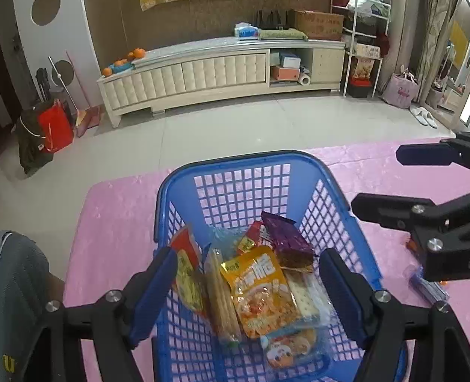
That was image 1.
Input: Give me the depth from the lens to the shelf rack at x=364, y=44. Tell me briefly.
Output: I'd estimate 118.9 cm.
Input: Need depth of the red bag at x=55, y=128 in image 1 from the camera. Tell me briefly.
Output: Depth: 124.4 cm.
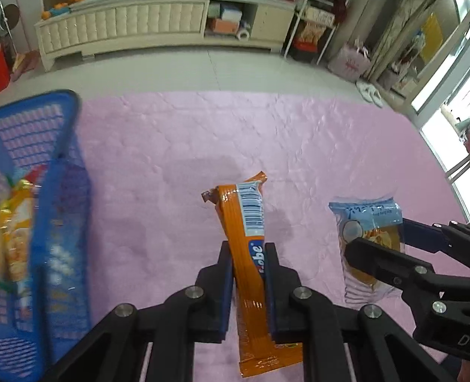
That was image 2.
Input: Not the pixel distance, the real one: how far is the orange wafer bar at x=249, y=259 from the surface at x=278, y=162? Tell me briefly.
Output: approx 25.0 cm
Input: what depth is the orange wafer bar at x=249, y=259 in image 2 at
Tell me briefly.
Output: About 10.6 cm from the camera.
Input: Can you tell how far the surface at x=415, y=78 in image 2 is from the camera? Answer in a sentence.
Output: The camera is 210.1 cm from the surface at x=415, y=78 in image 2.
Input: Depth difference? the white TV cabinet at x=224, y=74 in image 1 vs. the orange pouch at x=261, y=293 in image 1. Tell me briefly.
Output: 112.3 cm behind.
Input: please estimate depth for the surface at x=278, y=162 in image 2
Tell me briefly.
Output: Somewhere near 33.7 cm.
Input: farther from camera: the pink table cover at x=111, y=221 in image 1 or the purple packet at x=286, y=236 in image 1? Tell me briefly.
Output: The pink table cover sits farther back.
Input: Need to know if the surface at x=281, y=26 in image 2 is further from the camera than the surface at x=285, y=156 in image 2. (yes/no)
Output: yes
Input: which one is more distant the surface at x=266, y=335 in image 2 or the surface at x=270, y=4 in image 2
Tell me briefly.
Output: It's the surface at x=270, y=4 in image 2.
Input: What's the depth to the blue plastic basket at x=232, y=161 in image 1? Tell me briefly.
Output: I'd estimate 25.0 cm.
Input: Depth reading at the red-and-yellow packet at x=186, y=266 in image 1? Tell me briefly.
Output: Depth: 21.4 cm.
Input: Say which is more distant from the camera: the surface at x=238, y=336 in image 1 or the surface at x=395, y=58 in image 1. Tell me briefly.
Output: The surface at x=395, y=58 in image 1 is further away.
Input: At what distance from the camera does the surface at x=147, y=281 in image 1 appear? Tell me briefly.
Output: 8.7 cm.
